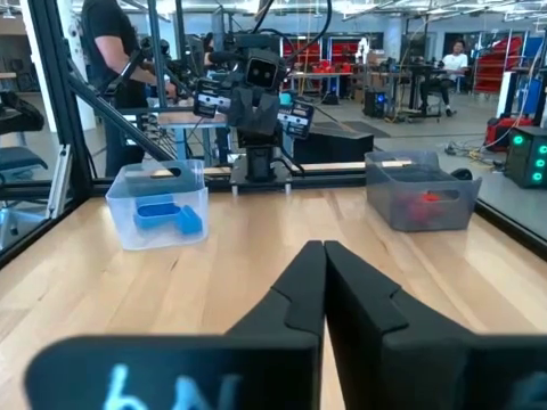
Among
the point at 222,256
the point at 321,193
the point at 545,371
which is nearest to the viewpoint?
the point at 545,371

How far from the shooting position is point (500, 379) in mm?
34

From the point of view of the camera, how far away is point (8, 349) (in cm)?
34.9

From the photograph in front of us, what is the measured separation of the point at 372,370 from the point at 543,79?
4518 millimetres

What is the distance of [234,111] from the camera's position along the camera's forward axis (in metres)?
0.565

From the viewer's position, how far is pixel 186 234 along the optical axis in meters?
0.544

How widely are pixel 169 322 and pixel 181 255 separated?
143 mm

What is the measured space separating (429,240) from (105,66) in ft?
5.879

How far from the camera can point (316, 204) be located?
2.226 feet

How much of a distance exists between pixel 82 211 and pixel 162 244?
0.239m

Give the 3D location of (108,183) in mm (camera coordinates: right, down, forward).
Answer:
(-339, -44, 770)

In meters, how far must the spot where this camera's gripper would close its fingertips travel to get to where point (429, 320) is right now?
0.047

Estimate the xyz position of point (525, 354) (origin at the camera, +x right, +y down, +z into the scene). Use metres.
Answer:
(0.024, 0.014, 0.034)

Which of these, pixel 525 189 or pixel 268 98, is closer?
pixel 268 98

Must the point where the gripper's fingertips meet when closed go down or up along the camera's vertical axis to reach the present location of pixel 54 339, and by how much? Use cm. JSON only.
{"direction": "down", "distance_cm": 11.2}

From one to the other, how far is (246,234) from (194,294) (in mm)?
163

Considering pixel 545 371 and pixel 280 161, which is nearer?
pixel 545 371

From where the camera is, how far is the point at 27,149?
7.658 ft

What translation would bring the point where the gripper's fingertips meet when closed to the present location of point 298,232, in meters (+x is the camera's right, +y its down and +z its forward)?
(0.024, 0.025, 0.457)

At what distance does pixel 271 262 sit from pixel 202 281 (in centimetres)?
9.3

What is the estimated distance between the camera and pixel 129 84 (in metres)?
1.941

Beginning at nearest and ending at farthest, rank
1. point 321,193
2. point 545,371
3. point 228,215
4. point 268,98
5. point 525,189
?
point 545,371
point 268,98
point 228,215
point 321,193
point 525,189

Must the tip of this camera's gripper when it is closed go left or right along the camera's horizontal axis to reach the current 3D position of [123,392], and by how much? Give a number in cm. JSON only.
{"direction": "left", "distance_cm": 2.9}

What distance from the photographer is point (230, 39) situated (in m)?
0.626

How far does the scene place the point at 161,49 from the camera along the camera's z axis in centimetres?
184.0

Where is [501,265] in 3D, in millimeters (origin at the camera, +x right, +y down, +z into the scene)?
(289, 77, 454)

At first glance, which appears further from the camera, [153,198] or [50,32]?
[50,32]
